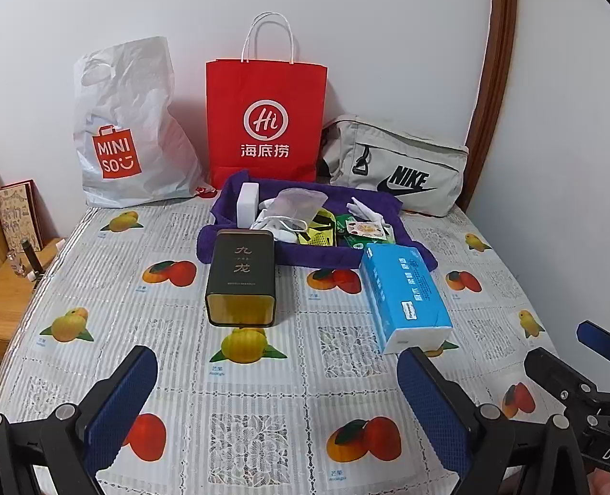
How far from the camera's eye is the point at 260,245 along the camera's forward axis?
381 mm

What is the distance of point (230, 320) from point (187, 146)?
368 mm

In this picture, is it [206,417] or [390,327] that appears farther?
[390,327]

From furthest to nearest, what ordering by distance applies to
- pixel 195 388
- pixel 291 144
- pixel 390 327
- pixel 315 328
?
pixel 291 144
pixel 315 328
pixel 390 327
pixel 195 388

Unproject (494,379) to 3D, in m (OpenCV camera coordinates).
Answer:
(0.275, 0.179, 0.324)

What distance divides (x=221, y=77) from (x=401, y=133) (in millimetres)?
384

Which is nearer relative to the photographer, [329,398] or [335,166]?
[329,398]

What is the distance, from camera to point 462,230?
63.5 centimetres

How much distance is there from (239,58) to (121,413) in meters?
0.667

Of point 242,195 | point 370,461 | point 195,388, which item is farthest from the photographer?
point 242,195

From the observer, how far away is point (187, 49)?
1.625 ft

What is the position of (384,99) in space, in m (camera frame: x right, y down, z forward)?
(0.207, -0.374, 0.659)

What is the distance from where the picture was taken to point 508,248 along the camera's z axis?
26.74 inches

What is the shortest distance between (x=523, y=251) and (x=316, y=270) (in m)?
0.590

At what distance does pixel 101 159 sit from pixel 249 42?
39.2 cm

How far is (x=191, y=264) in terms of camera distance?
423 mm

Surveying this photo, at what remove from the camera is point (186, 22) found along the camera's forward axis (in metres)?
0.455

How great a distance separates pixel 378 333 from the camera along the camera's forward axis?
363 millimetres

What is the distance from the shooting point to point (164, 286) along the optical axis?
1.248ft

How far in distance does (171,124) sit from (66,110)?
0.354 m

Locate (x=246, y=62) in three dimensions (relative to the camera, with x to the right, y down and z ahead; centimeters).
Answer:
(-9.7, -34.3, 45.6)

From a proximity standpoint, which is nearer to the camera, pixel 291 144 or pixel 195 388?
pixel 195 388

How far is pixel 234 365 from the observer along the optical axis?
0.305 meters
